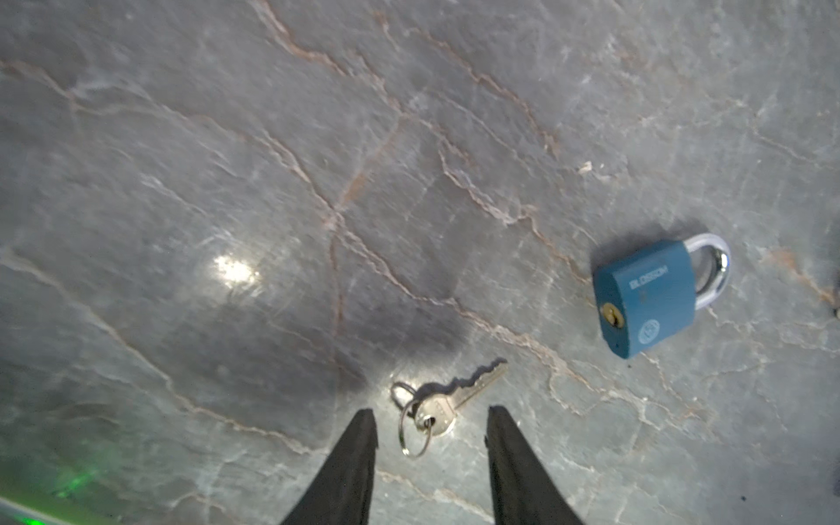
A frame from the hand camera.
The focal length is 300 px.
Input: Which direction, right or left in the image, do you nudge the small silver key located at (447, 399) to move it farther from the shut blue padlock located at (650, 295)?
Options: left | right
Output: left
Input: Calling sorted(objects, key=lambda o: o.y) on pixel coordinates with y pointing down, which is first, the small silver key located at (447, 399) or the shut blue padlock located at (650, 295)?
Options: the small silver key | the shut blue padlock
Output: the shut blue padlock
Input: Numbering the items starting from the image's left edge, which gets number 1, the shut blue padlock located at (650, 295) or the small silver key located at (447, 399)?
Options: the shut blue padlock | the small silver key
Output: the small silver key
